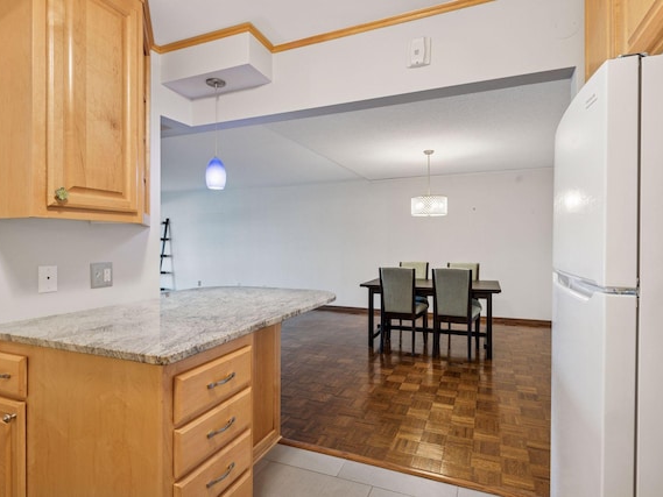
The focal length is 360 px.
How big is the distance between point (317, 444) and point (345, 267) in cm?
411

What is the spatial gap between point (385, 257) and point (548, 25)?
448 cm

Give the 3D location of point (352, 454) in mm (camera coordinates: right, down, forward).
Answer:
(111, 1077, 1904)

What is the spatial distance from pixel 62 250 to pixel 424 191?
4.80 meters

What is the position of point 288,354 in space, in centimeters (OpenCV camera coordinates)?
(-44, 108, 373)

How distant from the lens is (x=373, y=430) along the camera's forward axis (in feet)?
7.18

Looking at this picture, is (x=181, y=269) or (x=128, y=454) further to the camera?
(x=181, y=269)

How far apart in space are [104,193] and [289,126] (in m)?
2.00

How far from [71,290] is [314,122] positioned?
211 cm

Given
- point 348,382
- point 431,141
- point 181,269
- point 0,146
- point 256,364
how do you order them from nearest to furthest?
1. point 0,146
2. point 256,364
3. point 348,382
4. point 431,141
5. point 181,269

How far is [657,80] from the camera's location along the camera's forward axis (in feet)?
2.56

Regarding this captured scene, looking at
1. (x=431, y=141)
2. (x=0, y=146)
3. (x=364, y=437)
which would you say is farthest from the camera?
(x=431, y=141)

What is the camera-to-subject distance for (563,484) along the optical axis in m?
1.11

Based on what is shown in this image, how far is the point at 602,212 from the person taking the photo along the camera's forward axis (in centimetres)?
83

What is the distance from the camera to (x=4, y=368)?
1212mm

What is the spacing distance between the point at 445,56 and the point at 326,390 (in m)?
2.35

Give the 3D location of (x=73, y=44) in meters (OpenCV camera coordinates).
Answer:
(-0.86, -0.68, 1.24)

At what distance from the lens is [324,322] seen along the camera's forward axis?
5.18m

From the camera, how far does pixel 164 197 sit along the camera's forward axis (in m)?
7.58

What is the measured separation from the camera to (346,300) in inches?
237

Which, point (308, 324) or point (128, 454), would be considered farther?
point (308, 324)

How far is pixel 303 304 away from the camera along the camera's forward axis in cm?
160

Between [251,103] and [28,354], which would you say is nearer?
[28,354]
